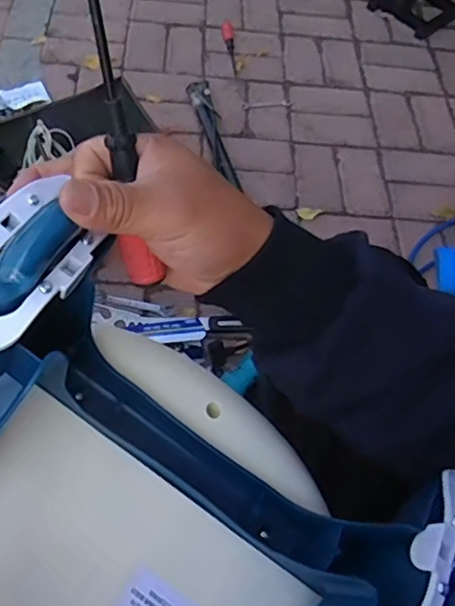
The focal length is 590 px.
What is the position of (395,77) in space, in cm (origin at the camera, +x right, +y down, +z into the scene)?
(40.2, -54.7, 144.3)

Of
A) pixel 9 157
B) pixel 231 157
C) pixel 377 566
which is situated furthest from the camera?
pixel 231 157

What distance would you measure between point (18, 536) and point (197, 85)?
114.1cm

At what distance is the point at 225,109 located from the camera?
1307mm

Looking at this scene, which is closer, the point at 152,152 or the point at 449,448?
the point at 152,152

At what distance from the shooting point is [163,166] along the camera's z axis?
1.032ft

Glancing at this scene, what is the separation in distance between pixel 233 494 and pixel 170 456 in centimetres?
5.0

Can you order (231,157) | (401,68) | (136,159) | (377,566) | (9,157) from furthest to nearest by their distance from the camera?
(401,68) > (231,157) > (9,157) > (377,566) > (136,159)

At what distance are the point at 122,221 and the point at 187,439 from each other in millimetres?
168

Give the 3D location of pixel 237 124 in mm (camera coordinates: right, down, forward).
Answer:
(21, -397, 1300)

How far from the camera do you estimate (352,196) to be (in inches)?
49.48

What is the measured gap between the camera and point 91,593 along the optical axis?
1.173ft

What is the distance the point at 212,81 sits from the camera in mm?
1365

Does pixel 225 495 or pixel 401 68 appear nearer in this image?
pixel 225 495

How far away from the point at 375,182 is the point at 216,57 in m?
0.499

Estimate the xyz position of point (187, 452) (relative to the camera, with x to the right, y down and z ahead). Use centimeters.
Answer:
(-2.9, 10.1, 40.9)

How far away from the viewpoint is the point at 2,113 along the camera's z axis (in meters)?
1.219

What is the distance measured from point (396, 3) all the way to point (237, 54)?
49.7cm

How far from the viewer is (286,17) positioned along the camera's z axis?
153.8 cm

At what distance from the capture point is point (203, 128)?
1.274 metres

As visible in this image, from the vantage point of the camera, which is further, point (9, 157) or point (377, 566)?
point (9, 157)

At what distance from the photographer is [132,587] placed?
353 mm

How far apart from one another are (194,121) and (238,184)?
19.8 centimetres
